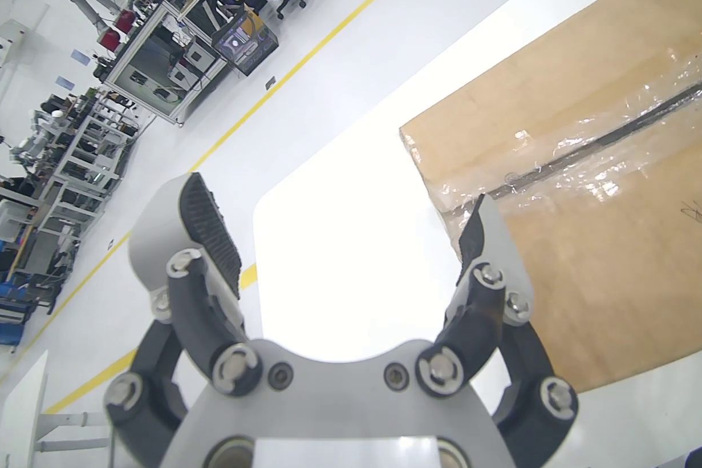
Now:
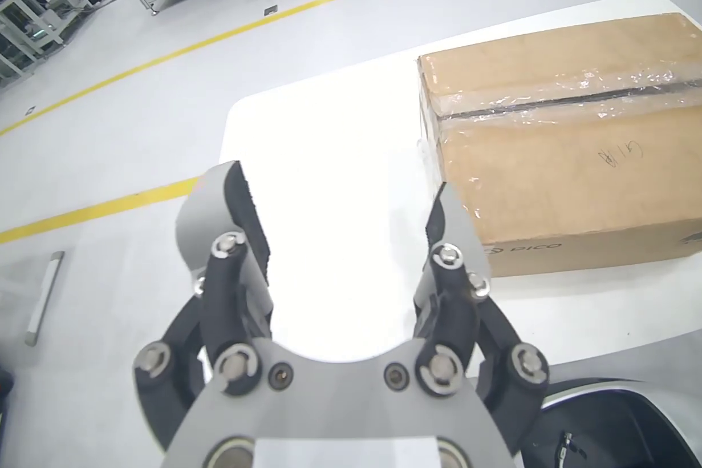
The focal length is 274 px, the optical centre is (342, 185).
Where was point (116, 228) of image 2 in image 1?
hidden
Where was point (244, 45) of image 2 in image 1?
[259, 123]
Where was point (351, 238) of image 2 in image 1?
[407, 337]
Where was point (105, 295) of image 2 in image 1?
hidden
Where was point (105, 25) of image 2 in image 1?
[146, 150]
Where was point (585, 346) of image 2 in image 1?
out of view
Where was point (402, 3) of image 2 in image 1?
[382, 22]
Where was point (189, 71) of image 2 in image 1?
[221, 164]
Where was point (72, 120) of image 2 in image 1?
hidden
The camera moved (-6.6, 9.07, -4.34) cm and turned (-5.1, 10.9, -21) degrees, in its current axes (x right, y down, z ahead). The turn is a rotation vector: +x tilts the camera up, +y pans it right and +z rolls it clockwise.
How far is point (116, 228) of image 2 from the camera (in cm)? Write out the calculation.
In image 1: hidden, so can't triangulate
Depth by eye ≈ 139.6 cm
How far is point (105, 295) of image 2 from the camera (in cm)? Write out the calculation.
In image 1: hidden, so can't triangulate
Depth by eye ≈ 120.1 cm
